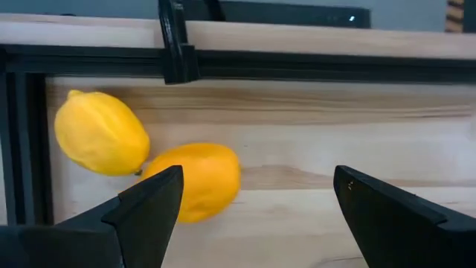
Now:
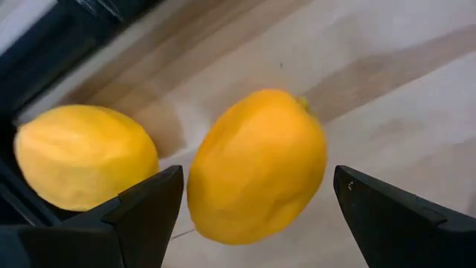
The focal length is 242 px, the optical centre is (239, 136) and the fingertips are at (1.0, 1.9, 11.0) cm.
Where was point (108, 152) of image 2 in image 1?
[129, 138]
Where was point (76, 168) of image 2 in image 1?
[106, 136]
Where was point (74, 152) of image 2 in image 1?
[112, 127]
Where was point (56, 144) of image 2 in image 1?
[103, 116]
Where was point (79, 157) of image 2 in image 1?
[114, 132]
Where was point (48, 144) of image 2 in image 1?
[99, 113]
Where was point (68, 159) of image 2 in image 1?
[106, 129]
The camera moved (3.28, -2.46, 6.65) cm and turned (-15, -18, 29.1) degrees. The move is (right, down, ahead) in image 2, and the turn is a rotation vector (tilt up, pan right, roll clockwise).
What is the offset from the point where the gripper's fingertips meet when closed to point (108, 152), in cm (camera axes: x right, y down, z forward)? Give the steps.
In image 1: (129, 138)
Lens distortion: small
Without the rotation = (129, 138) rotated by (15, 18, -29.1) degrees = (207, 110)
Shift in x = 207 - 108 = 99 px
Pixels from centre = 207 - 239 = -32 px
Depth = (focal length · move right - pixels from centre · move ahead) / shift = (242 · 3.28 - (-32) · 6.65) / 99 = (793.76 - (-212.8)) / 99 = 1006.56 / 99 = 10.2 cm
Right of the camera = (x - centre x) · depth / focal length = (108 - 239) · 10.2 / 242 = -5.5 cm
Down from the camera = (y - centre y) · depth / focal length = (152 - 136) · 10.2 / 242 = 0.7 cm
Offset = (right, down, depth) - fingertips = (-5.5, 0.7, 10.2) - (1.0, 1.9, 11.0) = (-6.5, -1.2, -0.8) cm
Between the fingers? no
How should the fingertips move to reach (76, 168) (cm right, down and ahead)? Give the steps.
In image 1: (106, 136)
Lens distortion: small
Without the rotation = (106, 136) rotated by (15, 18, -29.1) degrees = (190, 118)
Shift in x = 190 - 76 = 114 px
Pixels from centre = 190 - 239 = -49 px
Depth = (focal length · move right - pixels from centre · move ahead) / shift = (242 · 3.28 - (-49) · 6.65) / 114 = (793.76 - (-325.85)) / 114 = 1119.61 / 114 = 9.8 cm
Right of the camera = (x - centre x) · depth / focal length = (76 - 239) · 9.8 / 242 = -6.6 cm
Down from the camera = (y - centre y) · depth / focal length = (168 - 136) · 9.8 / 242 = 1.3 cm
Offset = (right, down, depth) - fingertips = (-6.6, 1.3, 9.8) - (1.0, 1.9, 11.0) = (-7.6, -0.6, -1.2) cm
Between the fingers? no
